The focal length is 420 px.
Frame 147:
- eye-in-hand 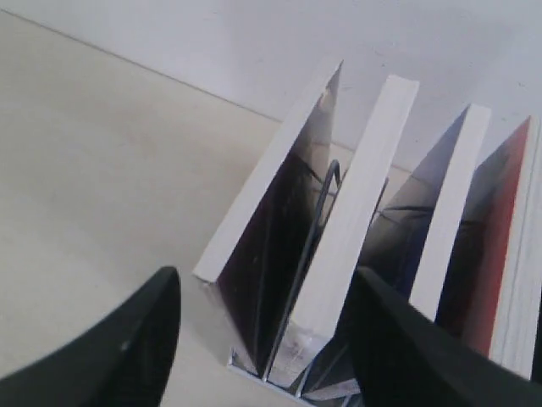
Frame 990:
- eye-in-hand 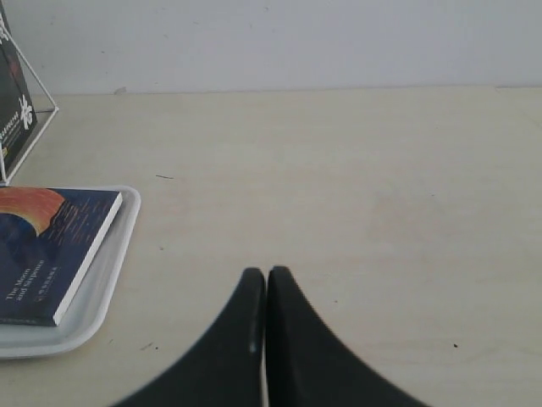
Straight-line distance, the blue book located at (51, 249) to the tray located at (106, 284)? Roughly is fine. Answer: ~6 cm
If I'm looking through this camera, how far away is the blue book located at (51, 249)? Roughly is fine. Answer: ~36 cm
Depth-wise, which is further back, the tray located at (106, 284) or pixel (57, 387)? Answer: The tray located at (106, 284)
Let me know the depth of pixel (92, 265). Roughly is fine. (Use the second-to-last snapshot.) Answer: ~38 cm
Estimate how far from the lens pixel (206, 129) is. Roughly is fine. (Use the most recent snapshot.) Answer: ~56 cm
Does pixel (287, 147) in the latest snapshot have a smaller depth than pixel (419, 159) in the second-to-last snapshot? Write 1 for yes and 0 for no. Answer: 0
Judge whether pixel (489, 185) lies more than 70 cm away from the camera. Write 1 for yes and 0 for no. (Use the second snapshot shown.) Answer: 0
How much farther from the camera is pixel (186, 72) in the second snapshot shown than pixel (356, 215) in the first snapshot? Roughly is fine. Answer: 51 cm
